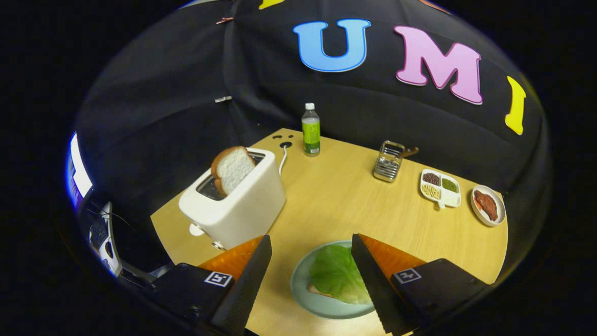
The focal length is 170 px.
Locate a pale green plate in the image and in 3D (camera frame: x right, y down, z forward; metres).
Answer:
(301,293), at (-0.001, 0.247, 0.208)

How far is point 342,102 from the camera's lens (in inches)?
25.50

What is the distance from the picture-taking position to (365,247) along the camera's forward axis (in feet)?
0.361

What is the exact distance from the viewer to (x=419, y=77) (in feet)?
1.279

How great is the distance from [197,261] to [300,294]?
0.828ft

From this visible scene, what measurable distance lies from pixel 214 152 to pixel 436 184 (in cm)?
116.9

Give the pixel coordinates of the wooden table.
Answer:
(339, 206)

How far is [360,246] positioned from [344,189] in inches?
14.15

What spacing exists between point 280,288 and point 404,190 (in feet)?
1.482

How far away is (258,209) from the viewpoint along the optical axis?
0.304 metres

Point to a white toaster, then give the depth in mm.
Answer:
(237,203), 243 mm

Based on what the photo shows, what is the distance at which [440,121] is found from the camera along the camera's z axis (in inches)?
17.25

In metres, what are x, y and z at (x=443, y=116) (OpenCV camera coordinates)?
(0.538, -0.230, 0.417)

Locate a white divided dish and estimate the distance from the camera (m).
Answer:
[440,188], 0.381 m

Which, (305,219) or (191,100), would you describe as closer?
(305,219)

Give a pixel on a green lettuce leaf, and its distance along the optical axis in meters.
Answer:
[335, 275], 0.222 meters

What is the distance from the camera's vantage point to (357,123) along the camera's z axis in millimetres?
670

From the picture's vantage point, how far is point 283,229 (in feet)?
1.178

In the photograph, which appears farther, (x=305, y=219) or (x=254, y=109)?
(x=254, y=109)

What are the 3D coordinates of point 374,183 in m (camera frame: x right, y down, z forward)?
(0.234, 0.055, 0.473)

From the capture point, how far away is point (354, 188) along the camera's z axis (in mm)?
462

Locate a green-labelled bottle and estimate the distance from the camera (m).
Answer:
(310, 130), 0.570 m

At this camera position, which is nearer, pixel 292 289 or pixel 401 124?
pixel 292 289
